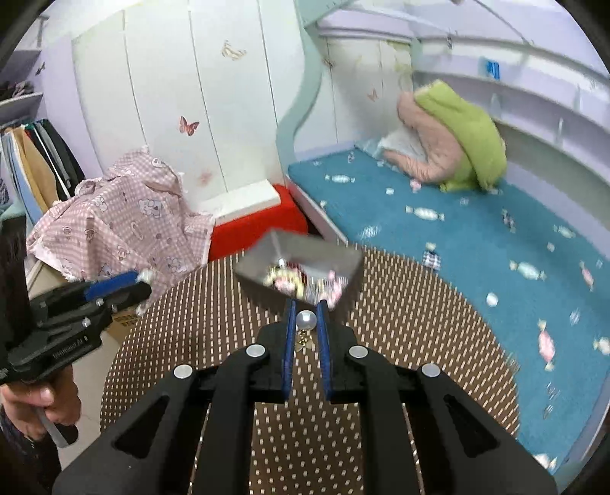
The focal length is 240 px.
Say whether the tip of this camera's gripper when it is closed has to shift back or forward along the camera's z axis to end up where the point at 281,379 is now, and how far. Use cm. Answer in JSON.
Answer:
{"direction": "back", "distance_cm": 6.0}

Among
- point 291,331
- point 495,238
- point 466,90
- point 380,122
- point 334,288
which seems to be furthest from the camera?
point 380,122

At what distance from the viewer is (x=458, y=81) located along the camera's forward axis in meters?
1.003

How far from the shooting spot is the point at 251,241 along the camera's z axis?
1.295m

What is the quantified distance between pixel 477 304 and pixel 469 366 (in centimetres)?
45.7

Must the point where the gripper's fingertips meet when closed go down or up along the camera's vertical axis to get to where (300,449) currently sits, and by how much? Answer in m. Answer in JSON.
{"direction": "down", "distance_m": 0.164}

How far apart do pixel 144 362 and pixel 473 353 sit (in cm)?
44.6

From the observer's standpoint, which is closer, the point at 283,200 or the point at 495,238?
the point at 495,238

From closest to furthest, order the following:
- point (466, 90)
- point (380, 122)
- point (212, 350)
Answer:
point (212, 350) < point (466, 90) < point (380, 122)

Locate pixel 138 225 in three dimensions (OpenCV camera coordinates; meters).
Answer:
(-0.689, -0.094, 0.800)

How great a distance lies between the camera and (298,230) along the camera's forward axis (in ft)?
4.499

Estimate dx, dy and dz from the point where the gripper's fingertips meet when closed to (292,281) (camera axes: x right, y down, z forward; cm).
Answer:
(-1.9, 1.3, 21.7)

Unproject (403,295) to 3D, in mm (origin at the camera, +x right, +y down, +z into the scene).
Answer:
(135, 65, 299)

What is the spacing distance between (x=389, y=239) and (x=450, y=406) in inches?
31.72

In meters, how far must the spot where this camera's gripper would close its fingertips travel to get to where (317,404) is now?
0.152

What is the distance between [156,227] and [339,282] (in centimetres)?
94.9

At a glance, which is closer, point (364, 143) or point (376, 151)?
point (376, 151)

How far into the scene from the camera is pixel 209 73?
3.168 ft

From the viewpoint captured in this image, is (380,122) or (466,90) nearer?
(466,90)

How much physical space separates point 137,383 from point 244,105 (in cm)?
138.6

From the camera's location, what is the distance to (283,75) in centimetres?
111.7

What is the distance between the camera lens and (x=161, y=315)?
32.7cm

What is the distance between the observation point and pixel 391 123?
1.528m

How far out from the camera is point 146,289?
161mm

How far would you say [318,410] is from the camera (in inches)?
8.02

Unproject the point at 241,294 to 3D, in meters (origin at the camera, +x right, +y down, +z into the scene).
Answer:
(-0.096, 0.071, 0.345)

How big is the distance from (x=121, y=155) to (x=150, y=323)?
4.204ft
